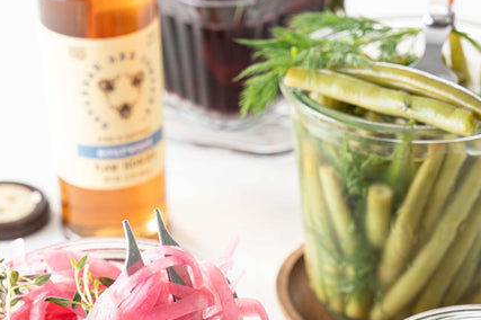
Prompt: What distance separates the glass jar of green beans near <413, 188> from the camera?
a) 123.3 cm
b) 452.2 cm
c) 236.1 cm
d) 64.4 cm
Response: d

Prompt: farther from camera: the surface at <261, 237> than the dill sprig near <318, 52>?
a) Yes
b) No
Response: a

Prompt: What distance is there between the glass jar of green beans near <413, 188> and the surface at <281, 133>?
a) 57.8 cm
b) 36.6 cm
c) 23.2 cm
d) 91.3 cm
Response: c

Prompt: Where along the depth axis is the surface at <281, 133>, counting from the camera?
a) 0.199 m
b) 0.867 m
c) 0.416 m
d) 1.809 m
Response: b

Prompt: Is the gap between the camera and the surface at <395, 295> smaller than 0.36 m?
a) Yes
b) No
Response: b

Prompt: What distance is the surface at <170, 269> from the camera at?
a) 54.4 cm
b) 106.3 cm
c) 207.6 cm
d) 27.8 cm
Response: a

